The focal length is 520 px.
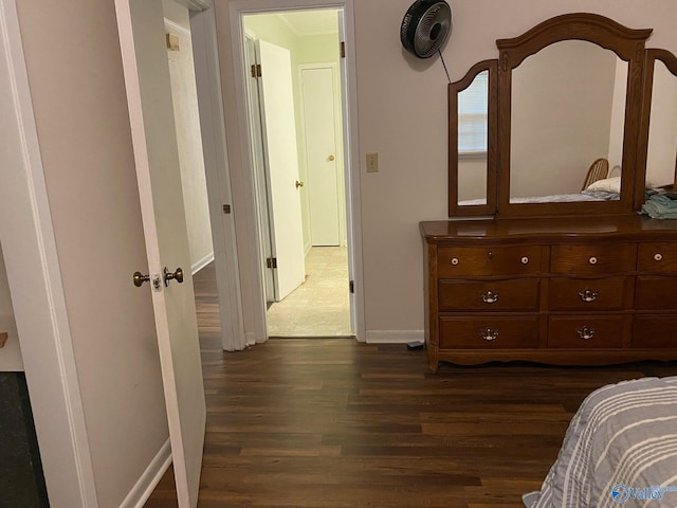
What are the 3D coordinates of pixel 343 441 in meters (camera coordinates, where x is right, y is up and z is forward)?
(0.02, -0.83, 2.32)

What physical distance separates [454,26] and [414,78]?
349 millimetres

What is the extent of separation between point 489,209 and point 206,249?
3644mm

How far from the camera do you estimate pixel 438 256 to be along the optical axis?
2.77 meters

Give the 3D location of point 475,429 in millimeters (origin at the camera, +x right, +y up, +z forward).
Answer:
(619, -791, 2369)

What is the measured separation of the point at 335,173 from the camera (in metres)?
6.01

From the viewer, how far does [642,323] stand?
2.76 metres

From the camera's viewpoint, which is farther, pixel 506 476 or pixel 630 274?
pixel 630 274

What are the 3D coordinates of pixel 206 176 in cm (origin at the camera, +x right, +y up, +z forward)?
(-80, 47, 320)

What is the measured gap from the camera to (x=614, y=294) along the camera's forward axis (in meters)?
2.74

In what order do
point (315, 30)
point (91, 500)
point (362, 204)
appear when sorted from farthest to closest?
point (315, 30) > point (362, 204) > point (91, 500)

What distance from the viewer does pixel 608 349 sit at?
281cm

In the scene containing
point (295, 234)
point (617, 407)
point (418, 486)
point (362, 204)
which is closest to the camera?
point (617, 407)

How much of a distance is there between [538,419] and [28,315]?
2.12 metres

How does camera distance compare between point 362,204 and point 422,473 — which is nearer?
point 422,473

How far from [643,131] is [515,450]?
1.97 m

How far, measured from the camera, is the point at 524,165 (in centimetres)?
307

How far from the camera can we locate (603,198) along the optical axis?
307 centimetres

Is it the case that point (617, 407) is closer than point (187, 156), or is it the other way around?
point (617, 407)

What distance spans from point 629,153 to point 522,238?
36.7 inches

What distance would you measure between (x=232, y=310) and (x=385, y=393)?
3.76 ft

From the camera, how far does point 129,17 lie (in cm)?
148

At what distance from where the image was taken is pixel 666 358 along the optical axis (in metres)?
2.80
